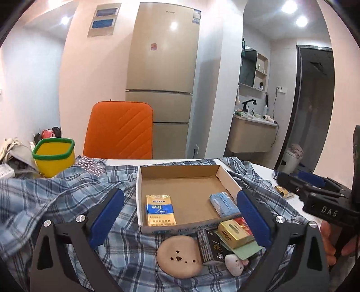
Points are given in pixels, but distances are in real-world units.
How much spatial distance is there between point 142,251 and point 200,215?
144 millimetres

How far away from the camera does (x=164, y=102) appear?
1002 mm

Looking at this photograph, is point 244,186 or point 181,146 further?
point 181,146

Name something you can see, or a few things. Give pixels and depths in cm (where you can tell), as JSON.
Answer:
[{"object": "shallow cardboard box", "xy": [144, 179], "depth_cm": 35.8}, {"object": "rumpled blue plaid shirt", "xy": [56, 197]}, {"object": "soft gold-and-blue foil pack", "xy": [160, 209], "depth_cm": 25.2}]

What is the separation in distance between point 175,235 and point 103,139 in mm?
585

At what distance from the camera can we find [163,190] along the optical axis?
13.09 inches

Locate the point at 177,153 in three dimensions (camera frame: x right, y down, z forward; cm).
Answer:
(-1.3, 3.1, 122.1)

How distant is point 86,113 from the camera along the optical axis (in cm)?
128.2

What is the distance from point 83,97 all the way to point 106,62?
46.4cm

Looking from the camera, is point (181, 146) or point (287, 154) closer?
point (181, 146)

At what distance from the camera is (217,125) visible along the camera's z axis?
50.78 inches

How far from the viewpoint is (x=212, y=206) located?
0.299 meters

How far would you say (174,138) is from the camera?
115.1 centimetres

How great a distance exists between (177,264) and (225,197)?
0.191 metres

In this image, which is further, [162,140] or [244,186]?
[162,140]

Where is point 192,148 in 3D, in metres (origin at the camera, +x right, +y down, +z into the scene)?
(0.162, -0.012, 1.703)

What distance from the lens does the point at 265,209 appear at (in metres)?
0.072

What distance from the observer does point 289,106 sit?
1419 millimetres
